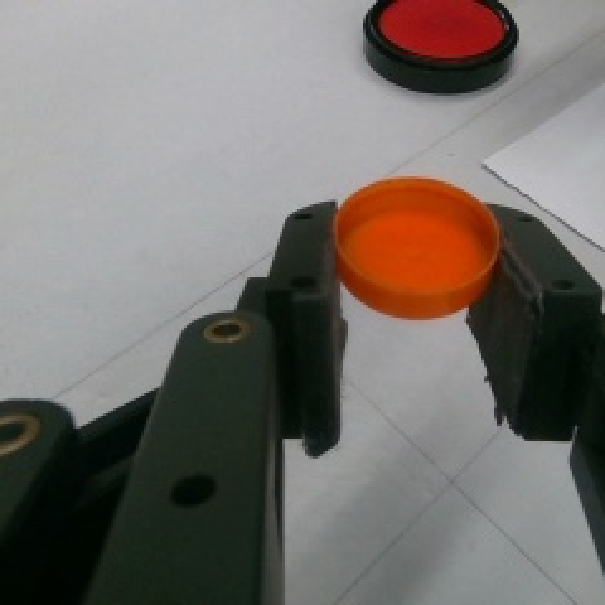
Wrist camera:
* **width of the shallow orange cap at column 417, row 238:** 2.5 cm
